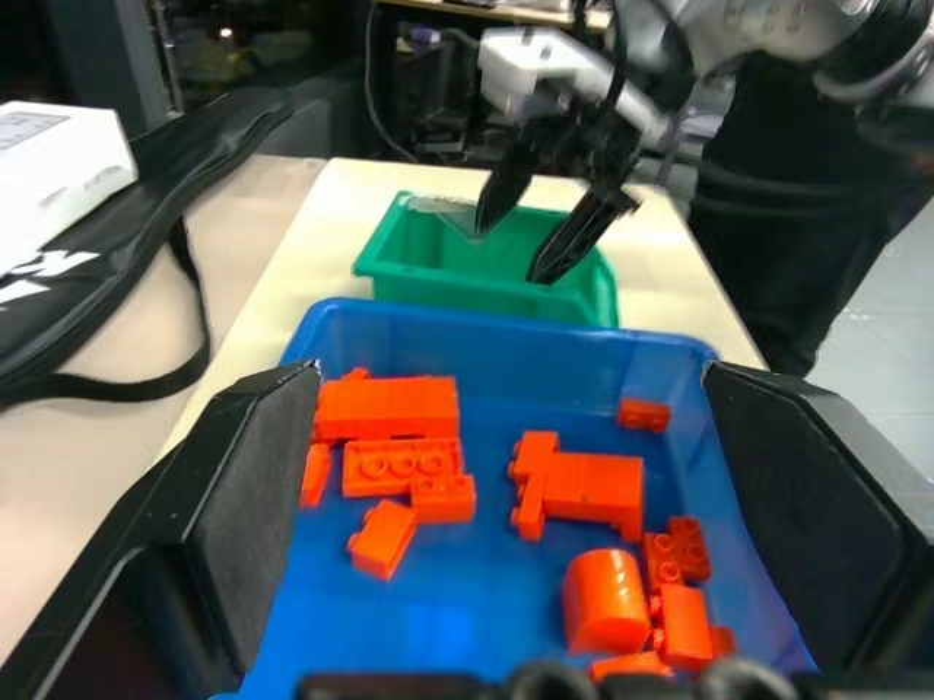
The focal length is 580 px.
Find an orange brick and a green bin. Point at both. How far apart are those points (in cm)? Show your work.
Orange brick: at (377, 547), depth ≈ 25.1 cm
Green bin: at (419, 273), depth ≈ 33.5 cm
Difference in the image plane ≈ 13.2 cm
Depth difference = 33.5 − 25.1 = 8.4 cm
Distance = √(difference in the image plane² + depth difference²) = √(13.2² + 8.4²) = 15.6 cm
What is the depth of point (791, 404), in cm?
7.6
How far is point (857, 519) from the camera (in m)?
0.063
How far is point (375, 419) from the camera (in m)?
0.289
